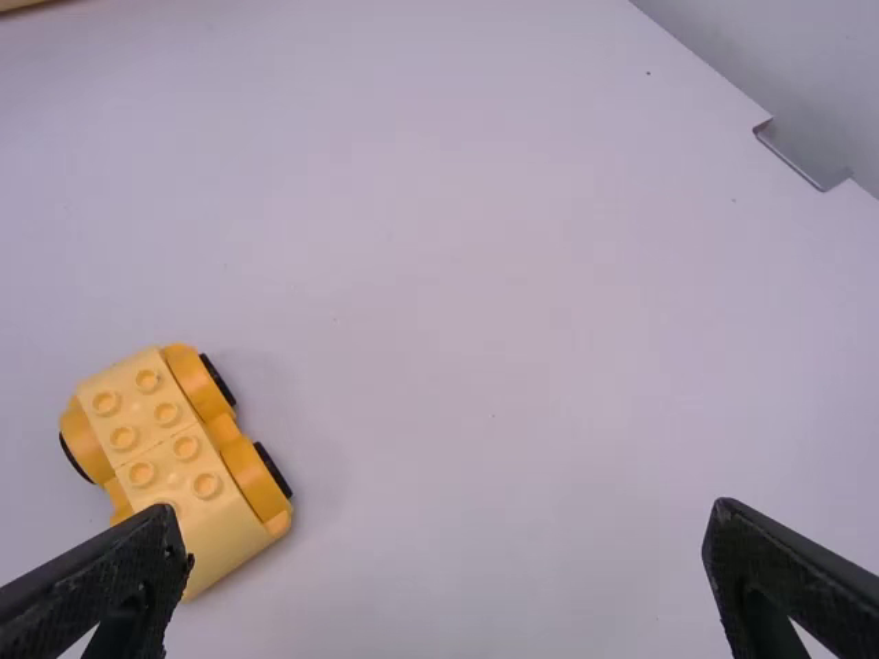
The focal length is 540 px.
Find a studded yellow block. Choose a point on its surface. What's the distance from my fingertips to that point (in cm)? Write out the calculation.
Where the fingertips would meet: pixel (445, 533), depth ≈ 9.5 cm
Studded yellow block: pixel (151, 433), depth ≈ 19.1 cm
Forward = object depth - fingertip depth = 19.1 - 9.5 = 9.6 cm
Right of the fingertips ≈ -10.4 cm
Down from the fingertips ≈ 0.0 cm
Distance = √(forward² + right² + down²) = √(9.6² + (-10.4)² + 0.0²) = 14.2 cm
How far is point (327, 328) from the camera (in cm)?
26.3
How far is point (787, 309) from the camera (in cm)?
29.9
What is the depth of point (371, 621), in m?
0.206
